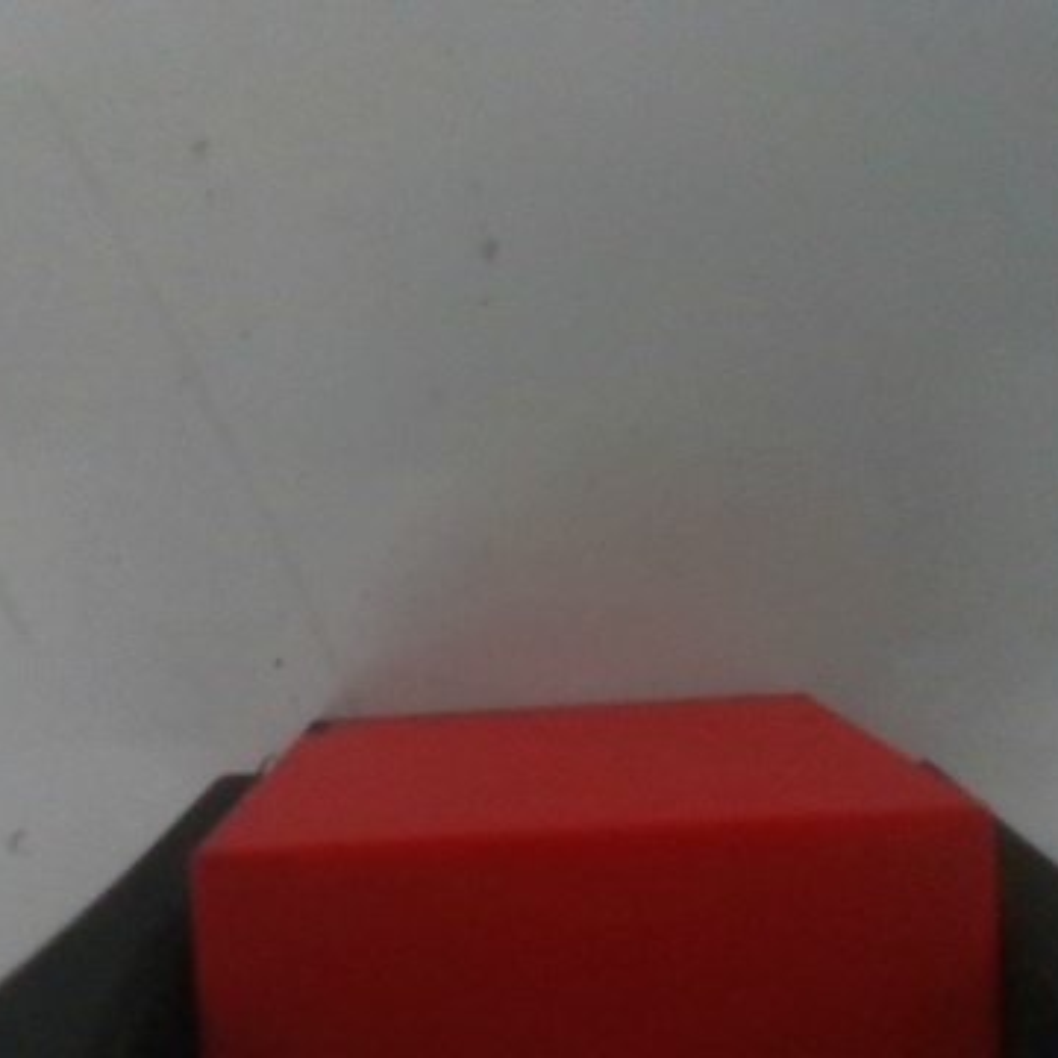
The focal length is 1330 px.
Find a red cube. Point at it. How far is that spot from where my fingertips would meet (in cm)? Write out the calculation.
Where the fingertips would meet: at (577, 877), depth ≈ 11.9 cm
Red cube: at (674, 880), depth ≈ 9.2 cm
Ahead = object depth − fingertip depth = 9.2 − 11.9 = -2.7 cm
Right of the fingertips ≈ 0.6 cm
Down from the fingertips ≈ -0.7 cm
Total distance = √(ahead² + right² + down²) = √((-2.7)² + 0.6² + (-0.7)²) = 2.9 cm
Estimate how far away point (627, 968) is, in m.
0.092
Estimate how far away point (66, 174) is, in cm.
13.2
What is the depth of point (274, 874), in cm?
8.9
